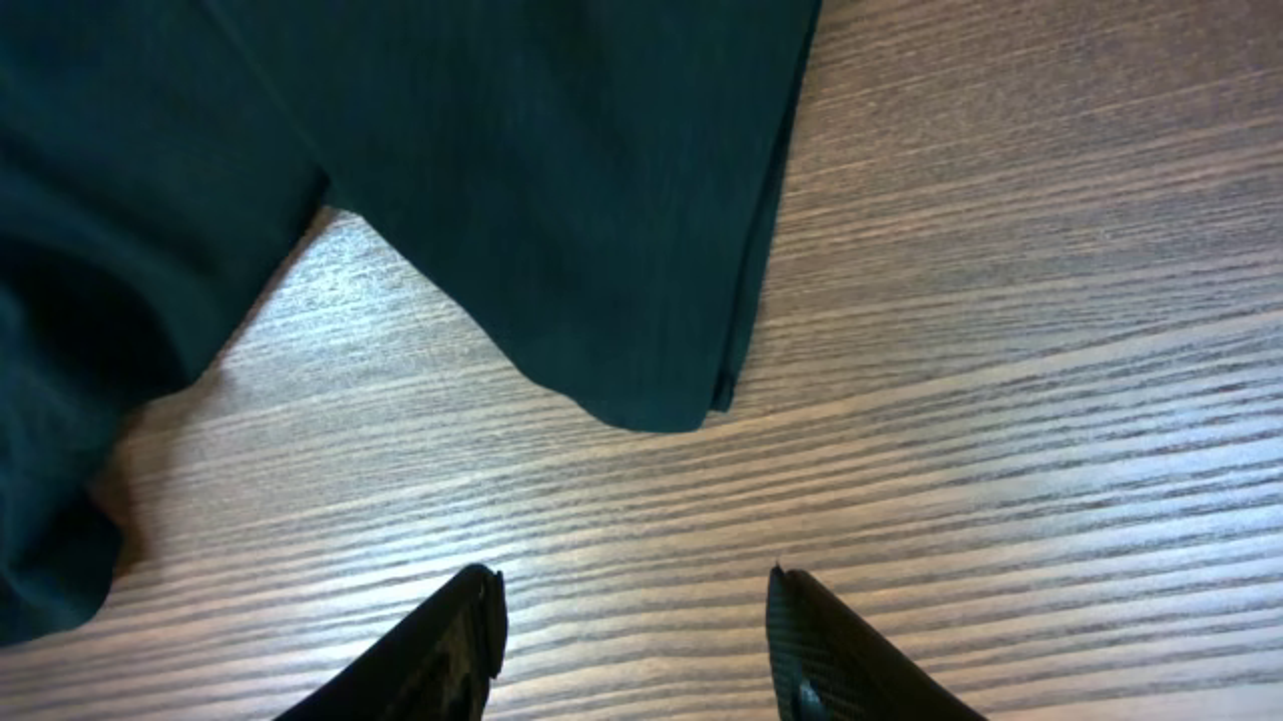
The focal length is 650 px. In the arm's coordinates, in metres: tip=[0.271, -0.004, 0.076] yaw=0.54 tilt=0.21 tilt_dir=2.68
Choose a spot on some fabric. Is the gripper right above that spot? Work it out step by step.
Fabric: pixel (546, 137)
Where the gripper would land: (673, 408)
Error right in the picture ≈ -0.033 m
Error up in the picture ≈ 0.071 m
Picture right, in the arm's axes = (cos(yaw), sin(yaw)) = (cos(0.54), sin(0.54)) = (0.858, 0.514)
Picture up, in the arm's axes = (-sin(yaw), cos(yaw)) = (-0.514, 0.858)
Move = error right * picture right + error up * picture up = -0.033 * (0.858, 0.514) + 0.071 * (-0.514, 0.858) = (-0.065, 0.044) m
Goal = tip + move = (0.271, -0.004) + (-0.065, 0.044) = (0.206, 0.040) m
Distance to move = sqrt((-0.065)^2 + 0.044^2) = 0.078 m
Lined up (within 0.02 m)? 0.078 >= 0.02, so no
